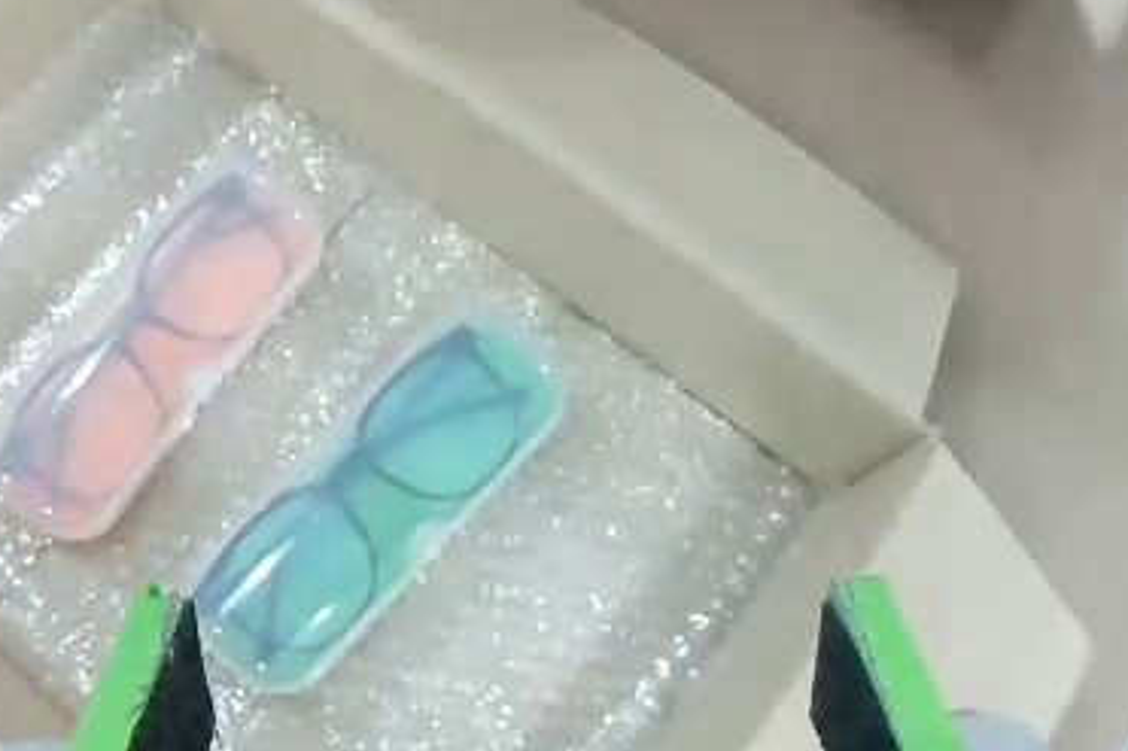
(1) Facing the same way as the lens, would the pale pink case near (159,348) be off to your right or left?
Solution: left
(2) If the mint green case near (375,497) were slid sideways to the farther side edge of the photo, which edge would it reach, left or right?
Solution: right
